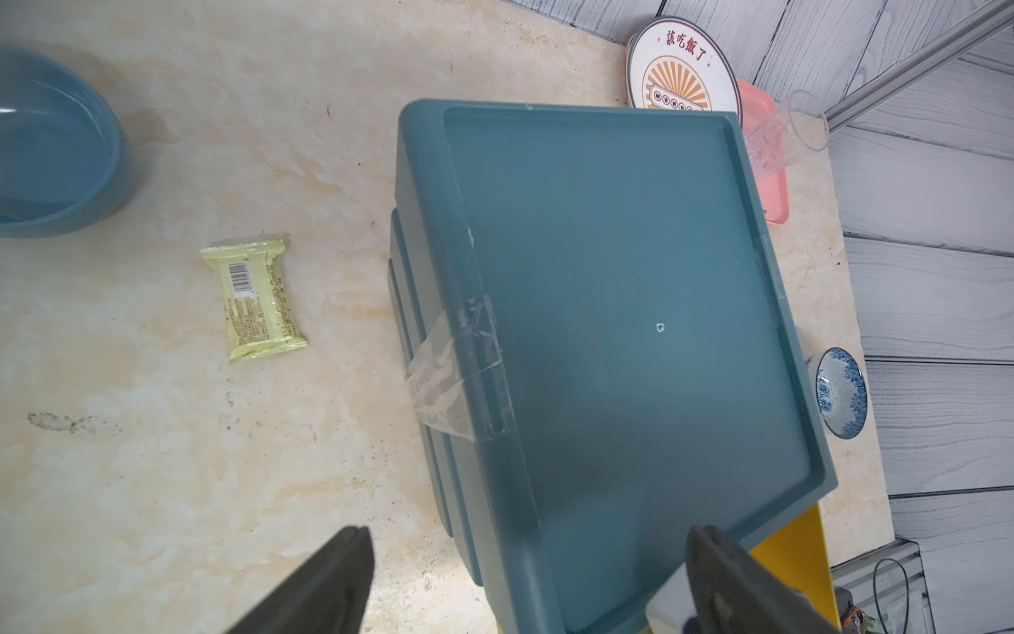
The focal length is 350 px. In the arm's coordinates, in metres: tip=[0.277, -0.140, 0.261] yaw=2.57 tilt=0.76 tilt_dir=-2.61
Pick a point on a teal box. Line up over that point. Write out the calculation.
Teal box: at (604, 302)
Spot straight below the gripper: (482, 505)
Error right in the image ≈ 0.052 m
Error up in the image ≈ 0.073 m
Image right, in the arm's axes = (cos(yaw), sin(yaw)) = (cos(2.57), sin(2.57)) = (-0.841, 0.541)
Image up, in the arm's axes = (-sin(yaw), cos(yaw)) = (-0.541, -0.841)
Move = error right × image right + error up × image up = 0.052 × (-0.841, 0.541) + 0.073 × (-0.541, -0.841) = (-0.083, -0.033) m
Target = tip + move = (0.277, -0.140) + (-0.083, -0.033) = (0.194, -0.173) m
Distance to move = √((-0.083)² + (-0.033)²) = 0.089 m
Lined up already (within 0.02 m)? 0.089 ≥ 0.02, so no
